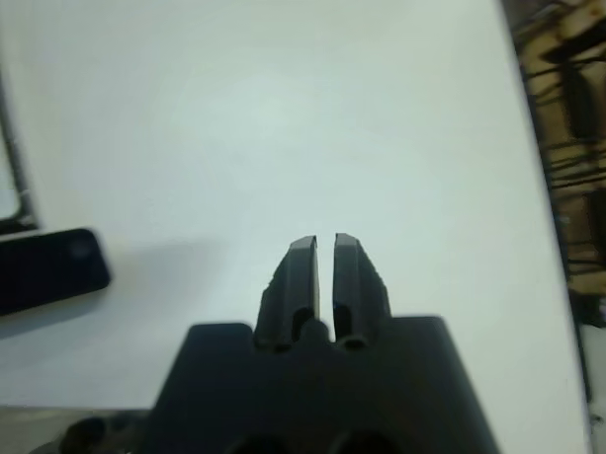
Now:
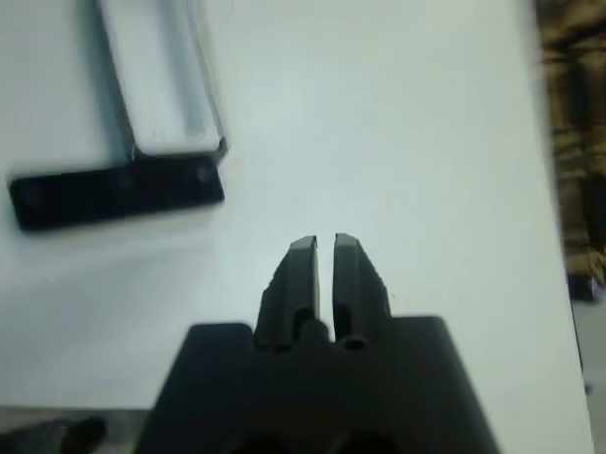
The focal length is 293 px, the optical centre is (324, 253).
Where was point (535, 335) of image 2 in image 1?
[532, 400]
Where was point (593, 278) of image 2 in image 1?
[604, 298]
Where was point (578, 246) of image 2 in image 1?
[587, 264]
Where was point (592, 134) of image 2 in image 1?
[599, 148]
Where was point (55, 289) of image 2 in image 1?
out of view
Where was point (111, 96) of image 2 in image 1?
out of view
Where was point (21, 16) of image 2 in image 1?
out of view
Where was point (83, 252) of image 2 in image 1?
out of view
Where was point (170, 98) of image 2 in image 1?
out of view
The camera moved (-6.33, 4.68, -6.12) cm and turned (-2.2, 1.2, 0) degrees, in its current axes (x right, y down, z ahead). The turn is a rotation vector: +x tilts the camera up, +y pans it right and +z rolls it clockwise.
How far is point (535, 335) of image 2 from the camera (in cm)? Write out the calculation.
Match in image 1: (532, 400)
Lens distortion: small
Corrected for the turn = (532, 400) rotated by (2.2, -1.2, 0) degrees = (519, 384)
Parallax in y = 384 - 335 = 49 px
Pixels from centre = 384 - 253 = 131 px
Depth = (focal length · move down - pixels from centre · move ahead) / parallax = (293 · 4.68 - 131 · (-6.12)) / 49 = (1371.24 - (-801.72)) / 49 = 2172.96 / 49 = 44.3 cm
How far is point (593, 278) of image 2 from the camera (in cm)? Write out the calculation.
Match in image 1: (604, 298)
Lens distortion: small
Corrected for the turn = (604, 298) rotated by (2.2, -1.2, 0) degrees = (591, 286)
Parallax in y = 286 - 278 = 8 px, too small to triangulate
Estimated depth ≈ 200.4 cm
